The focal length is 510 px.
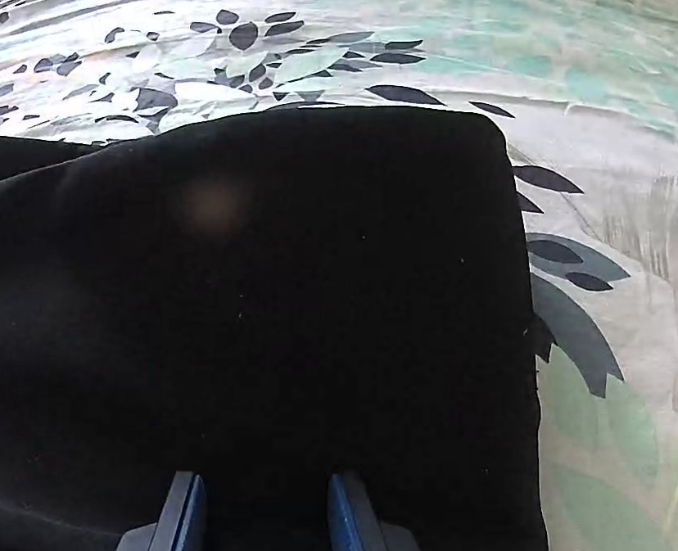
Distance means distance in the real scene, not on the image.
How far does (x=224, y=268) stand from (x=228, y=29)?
265mm

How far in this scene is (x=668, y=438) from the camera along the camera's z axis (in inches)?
4.99

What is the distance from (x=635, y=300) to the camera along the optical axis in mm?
161

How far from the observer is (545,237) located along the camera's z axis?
0.180 m

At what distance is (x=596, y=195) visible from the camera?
19.7 cm

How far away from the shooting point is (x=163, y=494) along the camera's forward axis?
10.9 centimetres

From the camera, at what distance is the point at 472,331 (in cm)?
12.8

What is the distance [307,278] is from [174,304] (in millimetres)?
37

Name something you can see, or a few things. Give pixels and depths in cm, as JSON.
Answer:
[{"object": "pants", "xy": [131, 321], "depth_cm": 13.1}]

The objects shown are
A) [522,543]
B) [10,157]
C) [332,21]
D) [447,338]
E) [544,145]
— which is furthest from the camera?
[332,21]

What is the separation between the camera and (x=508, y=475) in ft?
0.372

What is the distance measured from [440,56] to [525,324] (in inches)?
8.76

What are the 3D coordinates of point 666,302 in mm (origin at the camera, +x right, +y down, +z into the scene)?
(123, 4, 161)

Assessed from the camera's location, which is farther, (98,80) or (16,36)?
(16,36)

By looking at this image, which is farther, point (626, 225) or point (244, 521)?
point (626, 225)

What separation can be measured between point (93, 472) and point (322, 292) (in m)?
0.076

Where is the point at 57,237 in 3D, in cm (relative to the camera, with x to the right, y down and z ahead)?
(-9.0, -1.5, 14.5)

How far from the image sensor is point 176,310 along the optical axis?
5.16 inches
